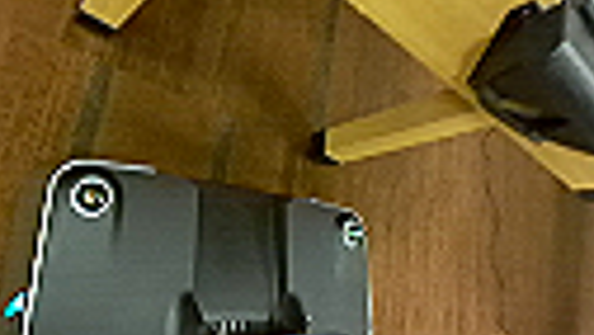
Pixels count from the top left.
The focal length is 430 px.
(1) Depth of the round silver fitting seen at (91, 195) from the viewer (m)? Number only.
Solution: 0.596
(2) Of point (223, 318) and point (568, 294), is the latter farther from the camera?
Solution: Yep
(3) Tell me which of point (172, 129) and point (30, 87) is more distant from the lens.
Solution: point (172, 129)
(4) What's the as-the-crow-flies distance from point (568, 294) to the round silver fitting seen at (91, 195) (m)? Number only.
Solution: 2.352
